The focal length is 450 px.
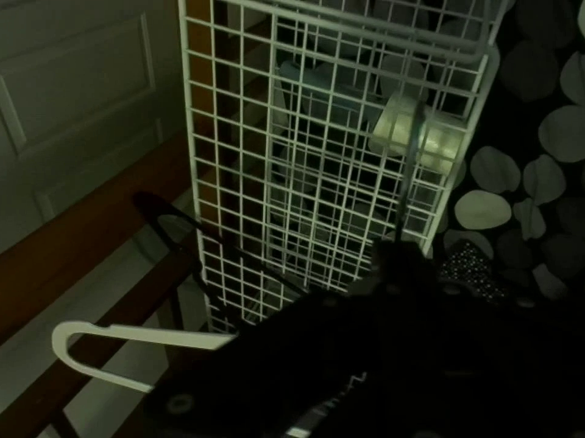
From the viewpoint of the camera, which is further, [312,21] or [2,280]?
[2,280]

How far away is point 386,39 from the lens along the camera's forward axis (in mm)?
302

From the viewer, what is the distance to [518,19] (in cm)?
55.4

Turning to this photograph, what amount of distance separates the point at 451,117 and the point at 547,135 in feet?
0.760

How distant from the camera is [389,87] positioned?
64.3 centimetres

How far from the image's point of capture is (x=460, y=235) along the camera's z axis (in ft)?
2.573

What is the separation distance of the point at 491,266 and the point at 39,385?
802mm

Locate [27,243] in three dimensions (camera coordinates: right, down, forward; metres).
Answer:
(-0.309, 0.029, 0.538)

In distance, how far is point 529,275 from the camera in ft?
2.511

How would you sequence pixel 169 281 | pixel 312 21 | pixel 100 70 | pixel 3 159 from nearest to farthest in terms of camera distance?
pixel 312 21
pixel 169 281
pixel 3 159
pixel 100 70

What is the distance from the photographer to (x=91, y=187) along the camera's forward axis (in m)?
1.595

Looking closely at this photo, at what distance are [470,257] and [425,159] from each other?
35.4cm

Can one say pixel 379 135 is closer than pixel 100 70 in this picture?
Yes

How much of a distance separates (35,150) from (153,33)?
0.572 meters

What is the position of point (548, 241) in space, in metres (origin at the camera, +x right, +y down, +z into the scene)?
(0.419, 0.036, 0.714)

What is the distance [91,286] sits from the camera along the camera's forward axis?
1.503 metres

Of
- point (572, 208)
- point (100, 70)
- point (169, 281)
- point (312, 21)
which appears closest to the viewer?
point (312, 21)

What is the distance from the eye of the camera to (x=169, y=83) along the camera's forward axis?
173.2 cm

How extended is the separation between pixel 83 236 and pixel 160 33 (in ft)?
4.130

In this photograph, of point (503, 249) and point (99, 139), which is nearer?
point (503, 249)

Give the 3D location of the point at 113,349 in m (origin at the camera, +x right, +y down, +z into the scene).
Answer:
(-0.326, 0.239, 0.834)

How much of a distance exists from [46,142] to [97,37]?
35.7 cm

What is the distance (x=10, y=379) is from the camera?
1.389 m
